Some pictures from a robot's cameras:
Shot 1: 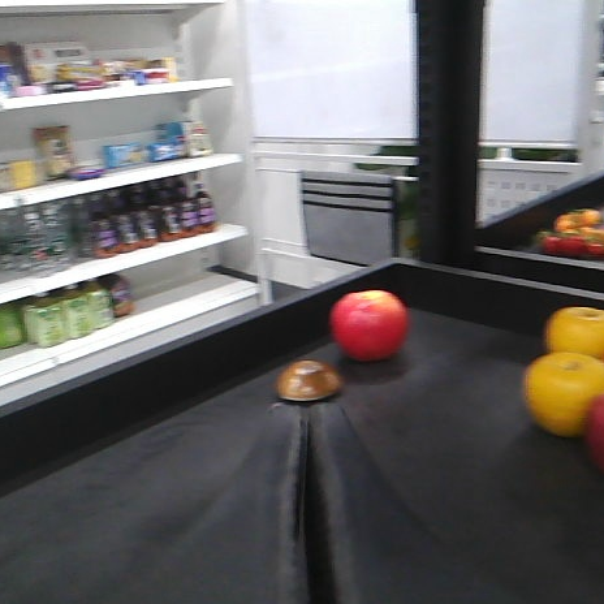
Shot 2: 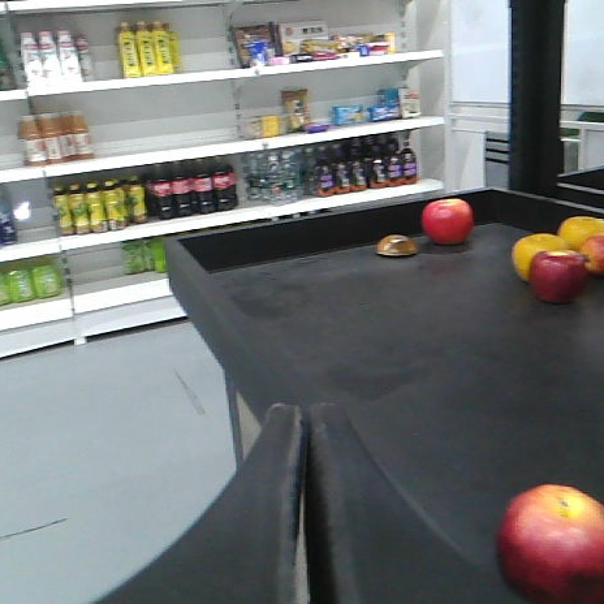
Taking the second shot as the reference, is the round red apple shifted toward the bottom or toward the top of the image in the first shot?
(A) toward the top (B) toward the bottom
B
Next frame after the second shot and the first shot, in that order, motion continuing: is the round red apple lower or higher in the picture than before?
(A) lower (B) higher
A
